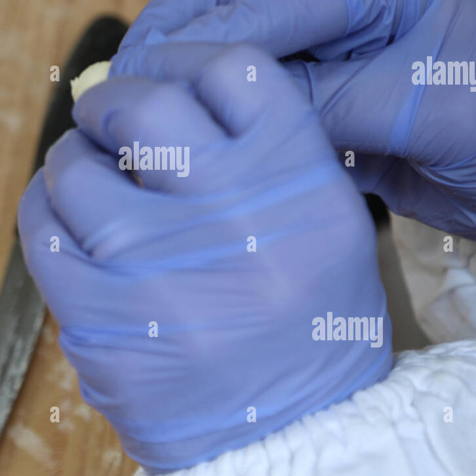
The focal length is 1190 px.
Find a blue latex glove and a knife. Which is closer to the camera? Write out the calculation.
Blue latex glove: pixel (198, 261), depth ≈ 34.9 cm
Knife: pixel (12, 308), depth ≈ 46.2 cm
Depths: 34.9 < 46.2
Closer: blue latex glove
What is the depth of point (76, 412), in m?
0.455
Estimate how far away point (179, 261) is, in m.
0.349
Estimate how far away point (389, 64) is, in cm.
39.9
